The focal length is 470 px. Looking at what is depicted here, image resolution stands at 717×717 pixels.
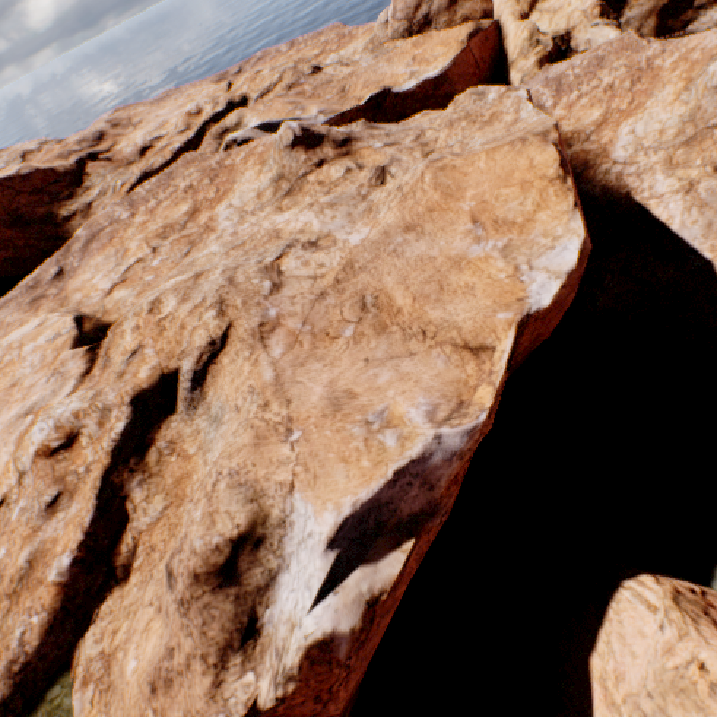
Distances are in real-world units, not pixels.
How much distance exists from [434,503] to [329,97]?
1782 inches

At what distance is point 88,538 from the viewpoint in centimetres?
1709

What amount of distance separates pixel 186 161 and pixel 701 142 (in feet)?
119

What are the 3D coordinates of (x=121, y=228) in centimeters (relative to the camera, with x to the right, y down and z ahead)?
(-1684, -928, 3532)

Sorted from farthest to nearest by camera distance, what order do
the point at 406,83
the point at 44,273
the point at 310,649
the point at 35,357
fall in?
the point at 406,83
the point at 44,273
the point at 35,357
the point at 310,649

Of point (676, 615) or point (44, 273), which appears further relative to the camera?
point (44, 273)

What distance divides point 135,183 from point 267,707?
48080 millimetres

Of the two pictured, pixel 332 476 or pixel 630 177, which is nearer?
pixel 332 476

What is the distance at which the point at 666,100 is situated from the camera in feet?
96.0

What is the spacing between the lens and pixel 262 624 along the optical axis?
40.5ft

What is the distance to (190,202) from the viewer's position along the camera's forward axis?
35301mm

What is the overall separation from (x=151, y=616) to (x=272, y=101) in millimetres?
41730

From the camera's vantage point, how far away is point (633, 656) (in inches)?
486

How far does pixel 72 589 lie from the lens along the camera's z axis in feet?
54.0

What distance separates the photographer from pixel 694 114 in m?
27.2

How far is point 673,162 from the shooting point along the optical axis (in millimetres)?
27575

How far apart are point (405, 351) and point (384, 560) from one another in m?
7.92

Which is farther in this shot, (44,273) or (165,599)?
(44,273)

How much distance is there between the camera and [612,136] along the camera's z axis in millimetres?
30877

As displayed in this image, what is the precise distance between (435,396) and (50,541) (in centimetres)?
1476

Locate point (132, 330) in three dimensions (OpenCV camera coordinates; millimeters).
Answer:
(-10123, -1214, 22041)

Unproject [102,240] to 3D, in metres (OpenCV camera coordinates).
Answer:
(-18.02, -8.36, 35.05)

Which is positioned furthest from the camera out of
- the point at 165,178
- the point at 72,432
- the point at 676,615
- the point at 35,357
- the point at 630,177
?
the point at 165,178
